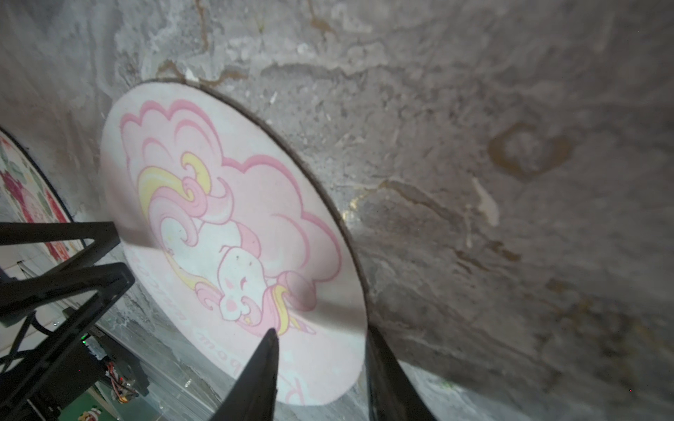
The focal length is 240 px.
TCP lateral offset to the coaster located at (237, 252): left: 1.7 in
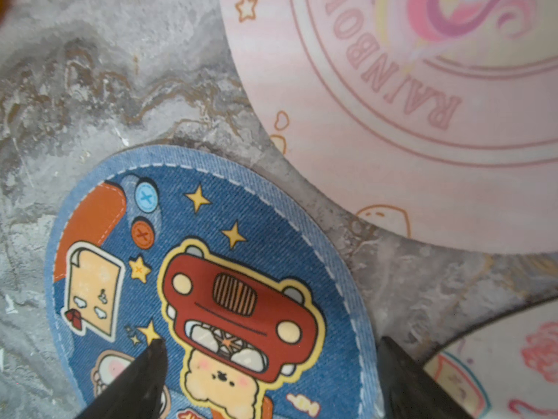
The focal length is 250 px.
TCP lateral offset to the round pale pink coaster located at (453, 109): right: 2.1 in
